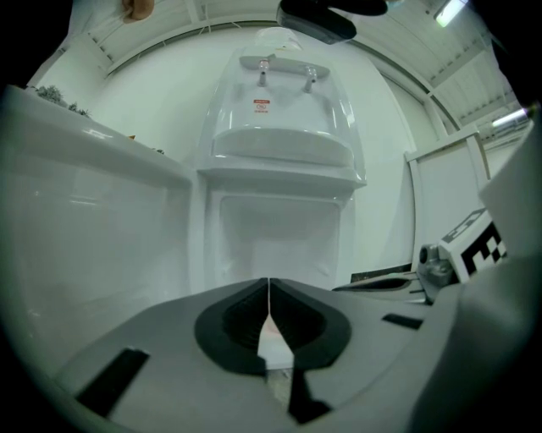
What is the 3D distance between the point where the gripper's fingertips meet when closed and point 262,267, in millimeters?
283

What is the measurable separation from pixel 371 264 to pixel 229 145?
742 millimetres

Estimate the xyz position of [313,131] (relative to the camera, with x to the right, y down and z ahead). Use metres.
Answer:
(0.060, -0.119, 0.155)

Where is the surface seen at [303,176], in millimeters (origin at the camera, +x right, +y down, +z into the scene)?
(51, -62, 191)

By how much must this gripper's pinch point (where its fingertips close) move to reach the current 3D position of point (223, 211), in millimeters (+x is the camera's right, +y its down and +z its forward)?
(-93, -63, 112)

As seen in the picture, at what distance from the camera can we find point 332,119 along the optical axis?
226 millimetres

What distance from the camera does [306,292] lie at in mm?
77

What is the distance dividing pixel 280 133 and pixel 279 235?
283mm

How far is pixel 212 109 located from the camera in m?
0.18

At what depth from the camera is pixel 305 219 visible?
382 millimetres

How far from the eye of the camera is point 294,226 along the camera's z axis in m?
0.38

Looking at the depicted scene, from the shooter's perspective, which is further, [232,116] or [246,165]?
[232,116]

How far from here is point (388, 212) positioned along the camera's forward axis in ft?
1.76

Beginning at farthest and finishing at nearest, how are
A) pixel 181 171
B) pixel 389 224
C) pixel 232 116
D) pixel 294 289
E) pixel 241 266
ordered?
pixel 389 224 → pixel 241 266 → pixel 232 116 → pixel 181 171 → pixel 294 289

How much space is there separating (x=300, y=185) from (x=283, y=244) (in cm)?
21.3

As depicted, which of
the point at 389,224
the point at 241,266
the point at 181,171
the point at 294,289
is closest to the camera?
the point at 294,289

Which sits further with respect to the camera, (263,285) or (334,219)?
(334,219)

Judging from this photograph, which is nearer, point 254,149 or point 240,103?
point 254,149

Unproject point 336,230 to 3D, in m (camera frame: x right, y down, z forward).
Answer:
(0.133, 0.029, 0.240)

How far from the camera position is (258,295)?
8.7cm

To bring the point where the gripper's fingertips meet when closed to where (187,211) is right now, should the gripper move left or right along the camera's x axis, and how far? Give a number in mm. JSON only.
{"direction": "left", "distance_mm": 129}

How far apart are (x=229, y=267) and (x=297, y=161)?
245 mm

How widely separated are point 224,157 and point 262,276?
13.50 inches

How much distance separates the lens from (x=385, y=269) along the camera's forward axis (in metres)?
0.55

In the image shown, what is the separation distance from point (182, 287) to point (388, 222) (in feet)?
2.78

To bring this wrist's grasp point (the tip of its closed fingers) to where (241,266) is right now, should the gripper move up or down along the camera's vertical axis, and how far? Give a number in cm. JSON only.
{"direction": "down", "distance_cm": 9.9}

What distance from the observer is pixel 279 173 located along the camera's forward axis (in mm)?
187
